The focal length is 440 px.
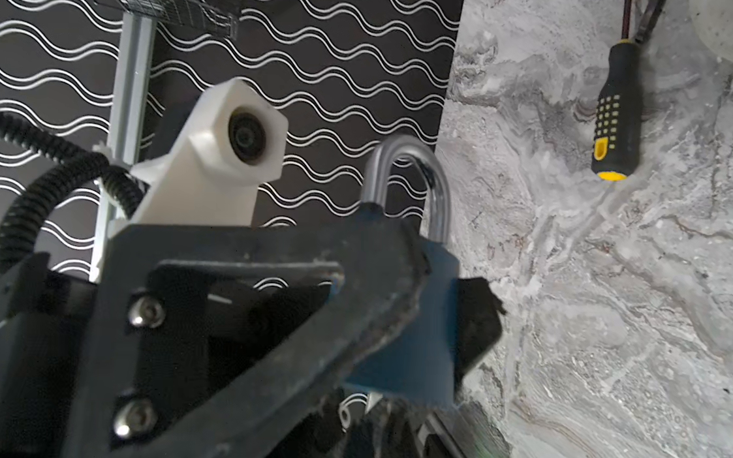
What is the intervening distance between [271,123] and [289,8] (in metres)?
0.45

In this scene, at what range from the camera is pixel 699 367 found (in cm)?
25.0

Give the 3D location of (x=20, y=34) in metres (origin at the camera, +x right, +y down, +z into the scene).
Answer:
(-0.381, -0.202, 0.483)

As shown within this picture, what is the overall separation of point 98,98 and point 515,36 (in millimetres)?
480

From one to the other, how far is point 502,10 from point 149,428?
1.660 feet

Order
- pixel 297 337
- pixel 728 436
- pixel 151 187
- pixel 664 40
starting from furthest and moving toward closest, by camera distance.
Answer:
pixel 664 40
pixel 728 436
pixel 151 187
pixel 297 337

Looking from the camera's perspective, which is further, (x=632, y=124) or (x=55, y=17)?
(x=55, y=17)

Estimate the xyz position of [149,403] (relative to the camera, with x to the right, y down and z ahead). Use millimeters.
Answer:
(-44, 33, 93)

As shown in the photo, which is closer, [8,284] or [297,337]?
[297,337]

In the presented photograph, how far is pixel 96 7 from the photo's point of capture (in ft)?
1.63

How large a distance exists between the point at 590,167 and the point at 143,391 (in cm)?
33.9

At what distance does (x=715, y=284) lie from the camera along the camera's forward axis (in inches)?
9.67

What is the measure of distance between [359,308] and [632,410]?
28.6cm

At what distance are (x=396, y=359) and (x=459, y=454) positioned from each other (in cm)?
42.4

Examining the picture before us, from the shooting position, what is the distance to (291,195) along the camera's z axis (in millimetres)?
614

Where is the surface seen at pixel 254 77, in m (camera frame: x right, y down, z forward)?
(-0.147, -0.188, 0.568)

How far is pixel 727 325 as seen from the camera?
23.8cm

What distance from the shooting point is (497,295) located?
43.2 cm

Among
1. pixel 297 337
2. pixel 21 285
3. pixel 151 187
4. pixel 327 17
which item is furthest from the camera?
pixel 327 17

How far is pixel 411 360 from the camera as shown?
10.0cm

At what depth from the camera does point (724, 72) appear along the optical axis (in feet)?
0.81

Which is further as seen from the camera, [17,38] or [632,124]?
[17,38]

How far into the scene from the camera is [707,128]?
25.5 centimetres
